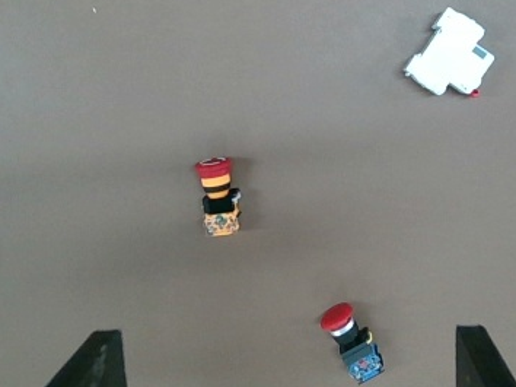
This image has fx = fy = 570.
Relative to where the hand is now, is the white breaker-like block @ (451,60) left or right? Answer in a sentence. With respect to the fingers, the white breaker-like block @ (451,60) is located on the right.
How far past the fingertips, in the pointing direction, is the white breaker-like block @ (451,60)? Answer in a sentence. Moving straight along its axis, the tool tip reaches the level of the white breaker-like block @ (451,60) after 395mm.
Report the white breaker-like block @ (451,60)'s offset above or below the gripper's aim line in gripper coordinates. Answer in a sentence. The up/down move of the end effector in its own frame that lines it up with the white breaker-like block @ (451,60) is 84mm up.
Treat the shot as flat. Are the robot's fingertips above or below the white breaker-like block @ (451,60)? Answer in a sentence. The robot's fingertips appear below the white breaker-like block @ (451,60) in the shot.
